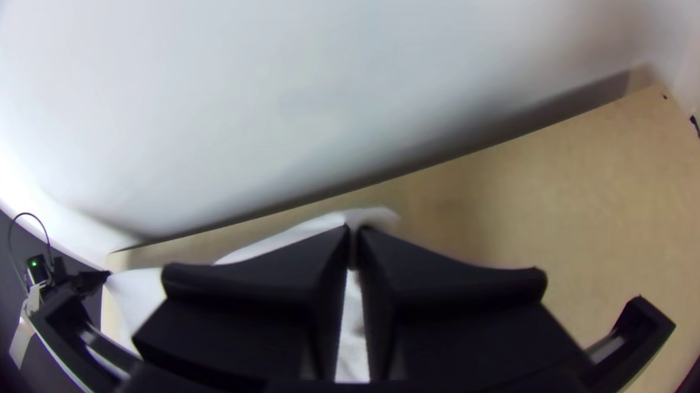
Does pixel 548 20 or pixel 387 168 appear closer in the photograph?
pixel 548 20

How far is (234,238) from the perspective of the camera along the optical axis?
278 mm

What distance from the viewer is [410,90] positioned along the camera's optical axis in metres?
0.181

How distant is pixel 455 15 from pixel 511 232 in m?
0.151

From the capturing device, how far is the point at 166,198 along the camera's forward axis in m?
0.277

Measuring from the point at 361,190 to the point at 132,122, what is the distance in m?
0.220

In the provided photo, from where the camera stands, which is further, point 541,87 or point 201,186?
point 201,186

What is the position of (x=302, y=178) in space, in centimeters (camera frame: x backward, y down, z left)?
(-26.7, -1.8, 4.9)

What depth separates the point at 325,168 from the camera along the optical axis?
25.6 cm

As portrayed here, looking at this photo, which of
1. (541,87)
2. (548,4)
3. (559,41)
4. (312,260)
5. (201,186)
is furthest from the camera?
(201,186)

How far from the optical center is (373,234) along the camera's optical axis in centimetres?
9.2

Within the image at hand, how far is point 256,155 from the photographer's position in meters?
0.229

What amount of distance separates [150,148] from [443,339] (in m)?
0.273

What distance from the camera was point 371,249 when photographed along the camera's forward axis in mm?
76

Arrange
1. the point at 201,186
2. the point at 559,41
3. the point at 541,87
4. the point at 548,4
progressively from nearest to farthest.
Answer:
the point at 548,4 < the point at 559,41 < the point at 541,87 < the point at 201,186

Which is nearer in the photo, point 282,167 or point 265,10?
point 265,10

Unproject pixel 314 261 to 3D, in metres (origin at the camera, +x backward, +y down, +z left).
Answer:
(-0.063, 0.016, 0.009)

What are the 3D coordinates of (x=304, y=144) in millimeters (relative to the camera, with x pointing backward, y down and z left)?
(-224, -45, 40)

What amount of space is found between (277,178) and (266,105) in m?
0.098

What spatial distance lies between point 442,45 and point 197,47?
16.3 centimetres

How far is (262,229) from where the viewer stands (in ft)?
0.867

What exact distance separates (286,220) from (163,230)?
270 millimetres

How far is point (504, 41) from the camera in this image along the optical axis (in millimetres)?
141
